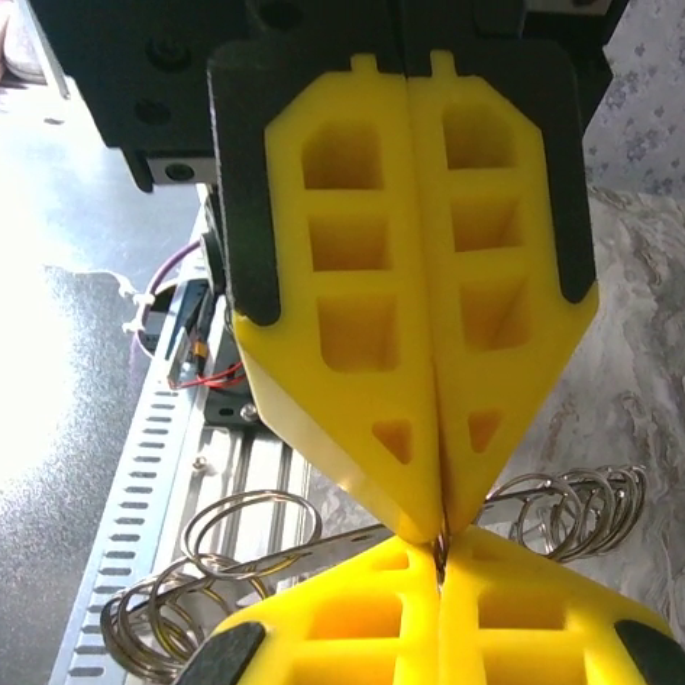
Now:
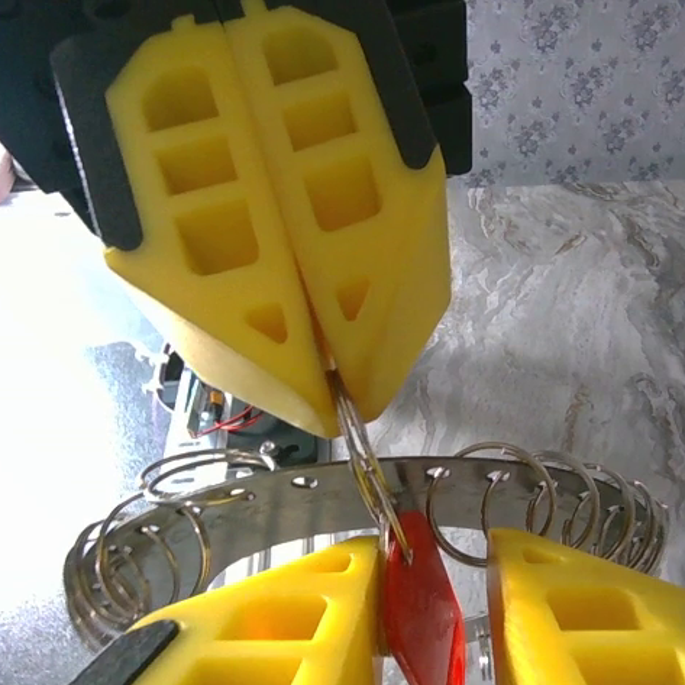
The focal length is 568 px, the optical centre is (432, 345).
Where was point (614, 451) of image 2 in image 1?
[592, 464]
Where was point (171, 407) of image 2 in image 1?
[152, 352]
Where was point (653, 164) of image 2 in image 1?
[668, 179]
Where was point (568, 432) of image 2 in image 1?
[551, 439]
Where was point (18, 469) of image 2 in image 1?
out of view
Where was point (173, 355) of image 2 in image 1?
[160, 297]
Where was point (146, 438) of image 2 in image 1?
[122, 380]
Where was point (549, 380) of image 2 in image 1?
hidden
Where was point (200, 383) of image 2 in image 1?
[185, 331]
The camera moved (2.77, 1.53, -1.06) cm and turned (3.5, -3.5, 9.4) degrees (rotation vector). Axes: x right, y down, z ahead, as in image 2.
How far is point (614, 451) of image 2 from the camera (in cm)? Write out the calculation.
Same point in image 1: (592, 464)
Lens distortion: small
Corrected for the turn = (592, 464) rotated by (-3.5, 3.5, -9.4) degrees = (653, 472)
Disparity in x = 653 - 614 = 39 px
Pixels from centre = 653 - 432 = 221 px
Depth = (focal length * move right - pixels from centre * move ahead) / disparity = (568 * 2.77 - 221 * (-1.06)) / 39 = (1573.36 - (-234.26)) / 39 = 1807.62 / 39 = 46.3 cm
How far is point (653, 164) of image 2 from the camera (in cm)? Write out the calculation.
Same point in image 1: (668, 179)
Lens distortion: small
Corrected for the turn = (668, 179) rotated by (-3.5, 3.5, -9.4) degrees = (677, 173)
Disparity in x = 677 - 653 = 24 px
Pixels from centre = 677 - 432 = 245 px
Depth = (focal length * move right - pixels from centre * move ahead) / disparity = (568 * 2.77 - 245 * (-1.06)) / 24 = (1573.36 - (-259.7)) / 24 = 1833.06 / 24 = 76.4 cm
